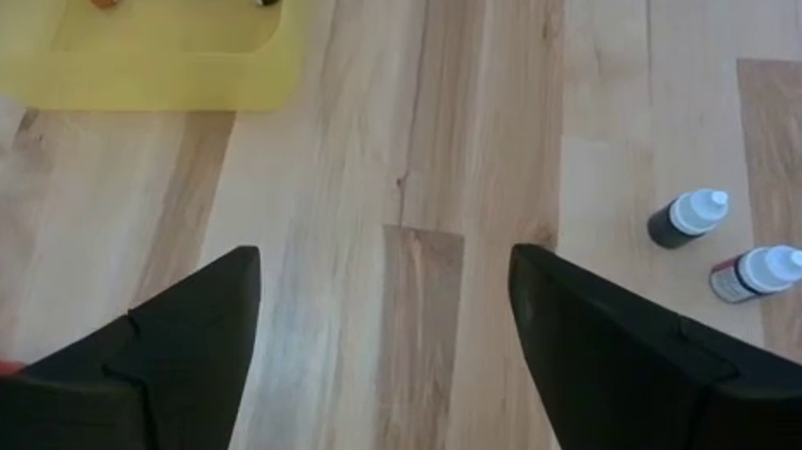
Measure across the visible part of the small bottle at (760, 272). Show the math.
True size ≈ 2.0 cm
Endpoints: (754, 249), (766, 295)
Size in the image = √((766 − 754)² + (295 − 249)²) = 48 px
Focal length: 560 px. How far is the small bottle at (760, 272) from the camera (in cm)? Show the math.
Distance from the camera = focal length × true size / size in the image = 560 × 2.0 / 48 = 23.3 cm
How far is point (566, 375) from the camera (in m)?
0.084
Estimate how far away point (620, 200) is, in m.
0.270
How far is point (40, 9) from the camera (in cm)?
35.8
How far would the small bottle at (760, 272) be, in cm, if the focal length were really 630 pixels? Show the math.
Distance from the camera = focal length × true size / size in the image = 630 × 2.0 / 48 = 26.2 cm
